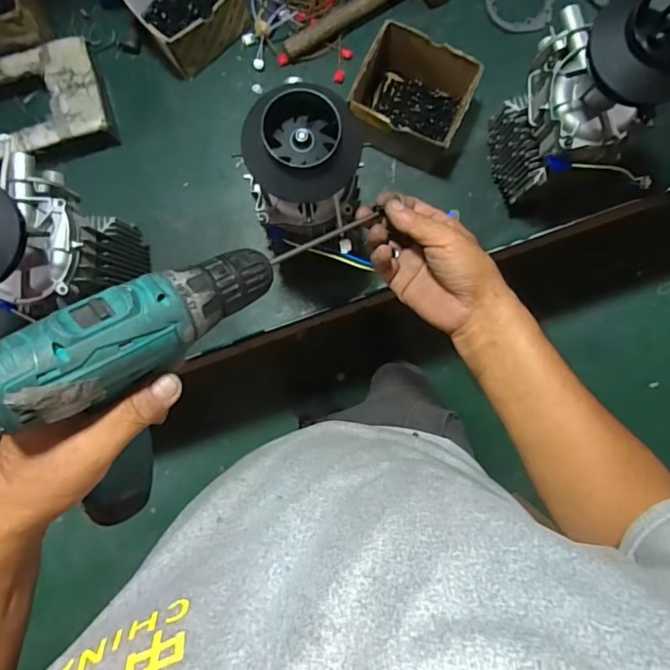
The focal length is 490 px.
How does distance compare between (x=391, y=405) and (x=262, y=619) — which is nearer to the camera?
(x=262, y=619)

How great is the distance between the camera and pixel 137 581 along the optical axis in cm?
30.7

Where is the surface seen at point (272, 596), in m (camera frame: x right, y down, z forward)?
(-0.030, 0.125, 0.241)

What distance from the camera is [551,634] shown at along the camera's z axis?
191 mm

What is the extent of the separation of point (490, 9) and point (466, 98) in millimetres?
232

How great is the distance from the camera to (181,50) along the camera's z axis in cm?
67.2

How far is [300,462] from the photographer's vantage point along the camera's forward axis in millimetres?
377

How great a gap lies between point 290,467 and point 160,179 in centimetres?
56.3

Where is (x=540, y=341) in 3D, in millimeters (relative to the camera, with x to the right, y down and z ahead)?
(168, 4, 395)

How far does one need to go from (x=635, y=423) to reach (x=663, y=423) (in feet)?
0.25

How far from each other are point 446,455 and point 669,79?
0.40 m

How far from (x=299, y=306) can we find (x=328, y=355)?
656 mm

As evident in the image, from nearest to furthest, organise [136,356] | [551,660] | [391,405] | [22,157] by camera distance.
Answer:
[551,660]
[136,356]
[22,157]
[391,405]

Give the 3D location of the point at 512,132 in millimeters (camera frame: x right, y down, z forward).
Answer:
(233, -266, 621)

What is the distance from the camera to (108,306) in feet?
0.90

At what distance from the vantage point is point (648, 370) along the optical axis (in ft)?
4.88

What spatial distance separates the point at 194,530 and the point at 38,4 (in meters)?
0.79

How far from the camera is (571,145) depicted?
1.736ft

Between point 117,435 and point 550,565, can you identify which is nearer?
point 550,565

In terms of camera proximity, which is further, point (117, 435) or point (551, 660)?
point (117, 435)

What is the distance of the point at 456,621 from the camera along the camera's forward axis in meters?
0.20

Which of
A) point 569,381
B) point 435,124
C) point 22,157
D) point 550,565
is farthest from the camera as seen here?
point 435,124

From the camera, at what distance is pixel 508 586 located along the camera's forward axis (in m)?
0.21
